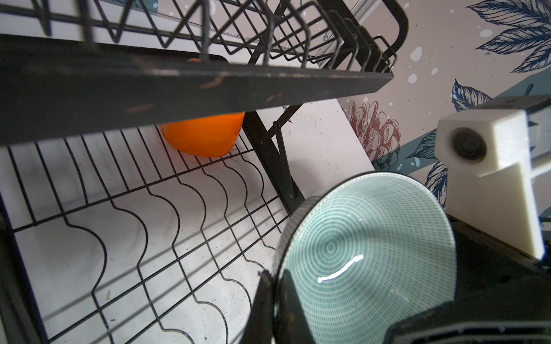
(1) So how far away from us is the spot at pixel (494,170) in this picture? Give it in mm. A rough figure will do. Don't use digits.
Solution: One hundred eight millimetres
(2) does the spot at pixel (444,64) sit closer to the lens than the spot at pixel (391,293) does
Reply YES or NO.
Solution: NO
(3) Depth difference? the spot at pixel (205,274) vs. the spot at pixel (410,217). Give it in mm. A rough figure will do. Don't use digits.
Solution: One hundred eighteen millimetres
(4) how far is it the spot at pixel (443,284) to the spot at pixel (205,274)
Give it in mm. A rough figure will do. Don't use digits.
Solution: Two hundred twenty-nine millimetres
